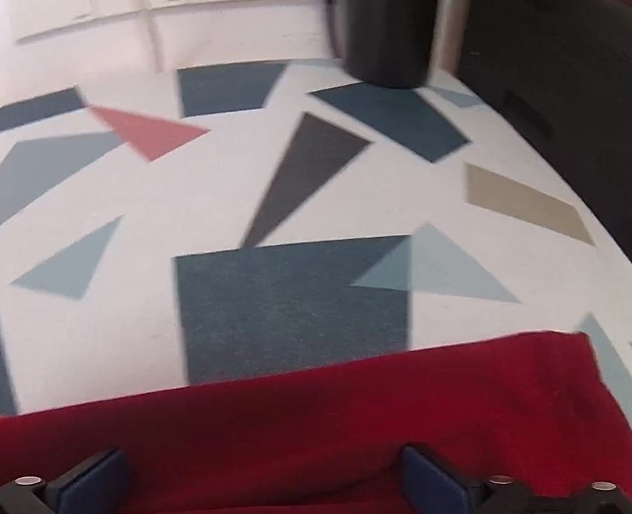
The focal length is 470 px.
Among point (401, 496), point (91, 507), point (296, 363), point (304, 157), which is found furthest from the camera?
point (304, 157)

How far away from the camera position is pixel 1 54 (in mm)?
357

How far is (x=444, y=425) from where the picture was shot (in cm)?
13.4

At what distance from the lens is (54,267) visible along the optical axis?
21.3cm

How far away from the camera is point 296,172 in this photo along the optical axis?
11.06 inches

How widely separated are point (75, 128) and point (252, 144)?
0.147m

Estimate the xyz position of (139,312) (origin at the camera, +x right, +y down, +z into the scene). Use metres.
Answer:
(-0.076, 0.023, 0.195)

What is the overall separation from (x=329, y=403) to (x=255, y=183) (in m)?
0.164

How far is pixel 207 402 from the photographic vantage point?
0.128 metres

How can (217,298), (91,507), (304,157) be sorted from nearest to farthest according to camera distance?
(91,507) → (217,298) → (304,157)

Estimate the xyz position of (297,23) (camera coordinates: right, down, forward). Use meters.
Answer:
(-0.013, -0.230, 0.426)

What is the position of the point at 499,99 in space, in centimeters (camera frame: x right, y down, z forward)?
(16.7, -14.7, 39.3)

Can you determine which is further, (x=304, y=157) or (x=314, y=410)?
(x=304, y=157)

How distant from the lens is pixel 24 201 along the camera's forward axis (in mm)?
256

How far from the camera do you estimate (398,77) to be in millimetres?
389

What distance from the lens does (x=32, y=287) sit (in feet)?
0.664

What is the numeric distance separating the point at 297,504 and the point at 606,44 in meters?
0.341

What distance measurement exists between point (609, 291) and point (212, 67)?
1.227ft

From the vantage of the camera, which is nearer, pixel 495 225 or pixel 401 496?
pixel 401 496

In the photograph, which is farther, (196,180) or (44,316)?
(196,180)

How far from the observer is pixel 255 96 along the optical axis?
1.198ft

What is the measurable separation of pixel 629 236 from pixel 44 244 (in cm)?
36.2

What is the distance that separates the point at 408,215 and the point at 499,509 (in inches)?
7.79
